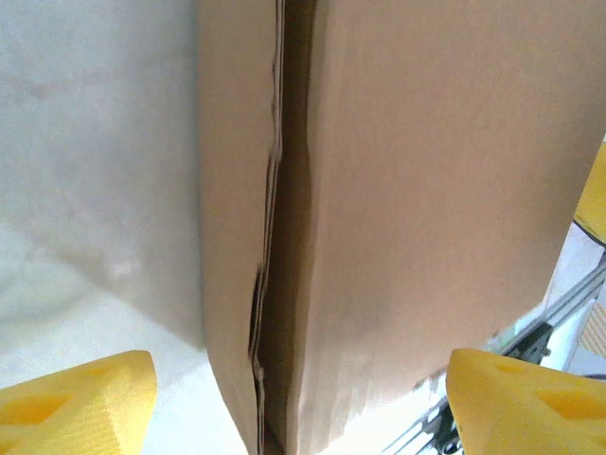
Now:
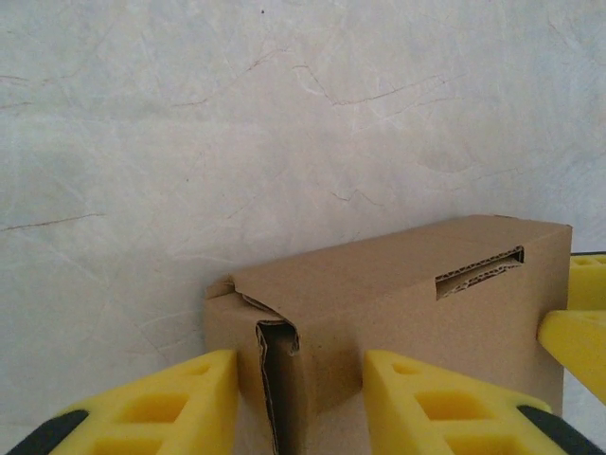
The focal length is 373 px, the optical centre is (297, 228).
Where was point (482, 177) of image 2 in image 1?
out of view
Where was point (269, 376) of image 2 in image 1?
moved
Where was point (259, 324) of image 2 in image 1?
moved
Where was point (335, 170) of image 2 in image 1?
out of view
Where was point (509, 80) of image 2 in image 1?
out of view
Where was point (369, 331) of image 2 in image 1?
moved
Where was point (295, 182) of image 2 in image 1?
out of view
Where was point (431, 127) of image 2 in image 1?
out of view
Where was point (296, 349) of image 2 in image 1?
moved
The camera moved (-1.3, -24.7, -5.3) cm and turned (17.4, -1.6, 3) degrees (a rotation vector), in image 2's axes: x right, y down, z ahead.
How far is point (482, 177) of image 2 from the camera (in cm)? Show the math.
Match in image 1: out of view, so can't triangulate
Depth by eye ≈ 22.3 cm
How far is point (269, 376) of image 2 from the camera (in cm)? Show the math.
Match in image 1: it moved, so can't triangulate
Depth by eye ≈ 9.7 cm
